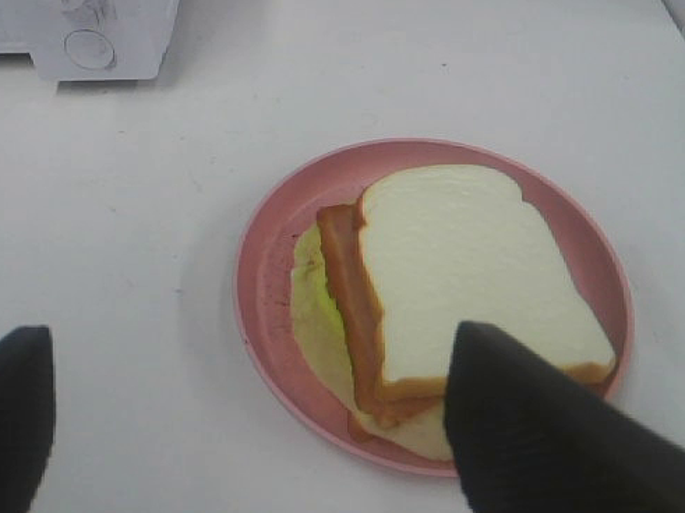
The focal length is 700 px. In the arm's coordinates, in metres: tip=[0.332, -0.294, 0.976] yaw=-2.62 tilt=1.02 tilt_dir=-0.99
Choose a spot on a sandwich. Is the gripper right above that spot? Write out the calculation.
Sandwich: at (459, 290)
Where the gripper would land: below the picture
Gap right in the picture ≈ 0.093 m
Gap up in the picture ≈ 0.122 m
Picture right, in the arm's axes = (cos(yaw), sin(yaw)) = (cos(-2.62), sin(-2.62)) = (-0.867, -0.498)
Picture up, in the arm's axes = (-sin(yaw), cos(yaw)) = (0.498, -0.867)
Move = gap right × picture right + gap up × picture up = 0.093 × (-0.867, -0.498) + 0.122 × (0.498, -0.867) = (-0.020, -0.152) m
Goal = tip + move = (0.332, -0.294) + (-0.020, -0.152) = (0.312, -0.446) m
Length of the move = √((-0.020)² + (-0.152)²) = 0.153 m
Lined up (within 0.02 m)? 0.153 ≥ 0.02, so no
